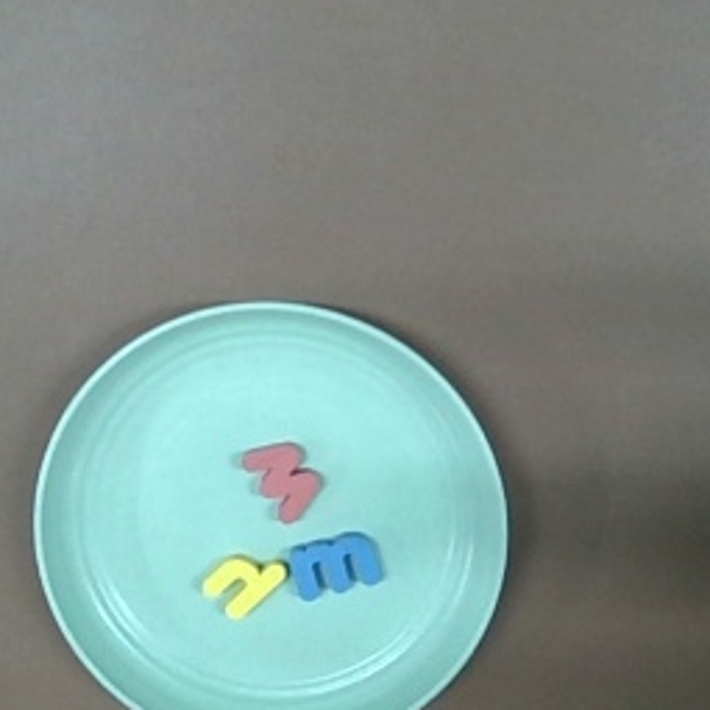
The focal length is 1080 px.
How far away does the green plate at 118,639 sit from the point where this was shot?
In camera coordinates, the green plate at 118,639 has a depth of 48.2 cm.
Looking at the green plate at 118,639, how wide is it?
The width across the green plate at 118,639 works out to 20.1 cm.
